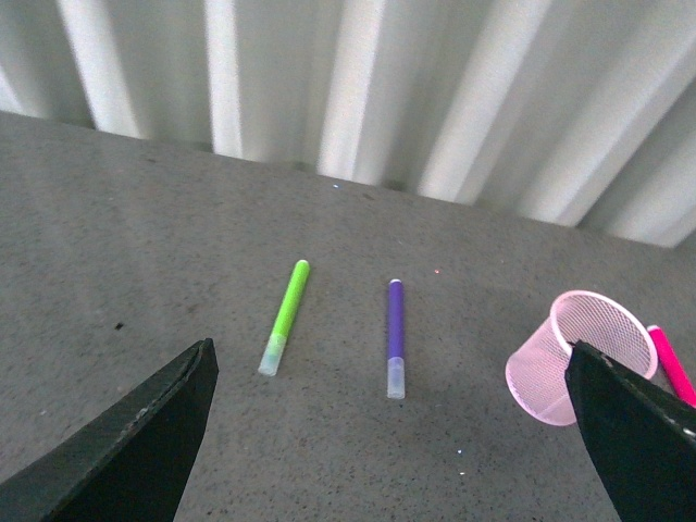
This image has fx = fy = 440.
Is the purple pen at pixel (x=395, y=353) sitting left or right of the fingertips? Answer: right
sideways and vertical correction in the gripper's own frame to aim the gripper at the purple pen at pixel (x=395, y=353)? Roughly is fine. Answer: 4 cm right; 21 cm down
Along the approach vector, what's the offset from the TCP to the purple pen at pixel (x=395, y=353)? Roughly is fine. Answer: about 24 cm
